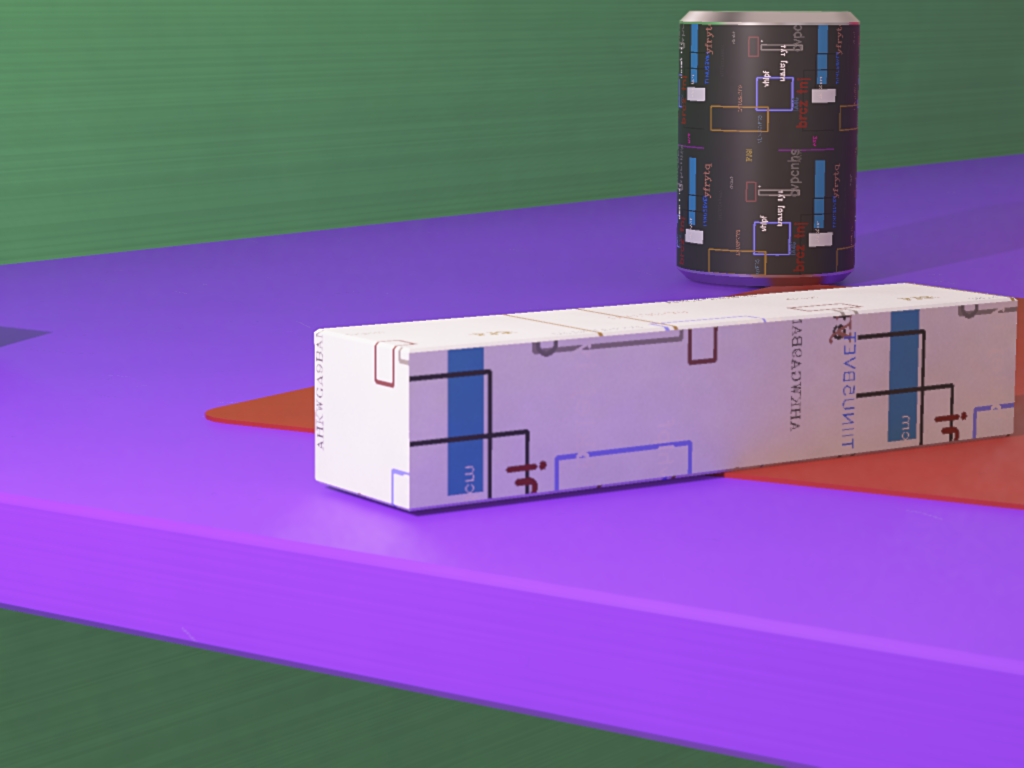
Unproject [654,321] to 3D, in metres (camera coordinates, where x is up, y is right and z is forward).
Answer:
(0.015, 0.035, 0.654)

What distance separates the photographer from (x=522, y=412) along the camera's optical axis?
62.2 cm

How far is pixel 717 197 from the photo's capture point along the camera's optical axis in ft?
3.51

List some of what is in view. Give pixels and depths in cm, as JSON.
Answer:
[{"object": "box", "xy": [656, 390], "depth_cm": 64.4}]

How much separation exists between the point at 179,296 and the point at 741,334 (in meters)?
0.43

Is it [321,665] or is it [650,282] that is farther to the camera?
[650,282]

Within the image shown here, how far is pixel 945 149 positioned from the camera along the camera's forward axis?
73.51 inches

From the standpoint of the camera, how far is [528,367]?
2.040 ft

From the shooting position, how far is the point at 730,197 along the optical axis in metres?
1.07

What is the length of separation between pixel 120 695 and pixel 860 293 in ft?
2.03

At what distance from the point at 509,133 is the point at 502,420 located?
0.84m

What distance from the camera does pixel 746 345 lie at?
65.8cm

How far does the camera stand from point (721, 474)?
2.165 ft

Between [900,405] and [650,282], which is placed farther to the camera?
[650,282]

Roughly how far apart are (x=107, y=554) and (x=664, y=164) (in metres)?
0.99

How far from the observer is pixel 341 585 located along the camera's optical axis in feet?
1.88

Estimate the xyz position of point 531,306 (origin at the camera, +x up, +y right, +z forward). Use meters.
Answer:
(0.030, 0.007, 1.013)
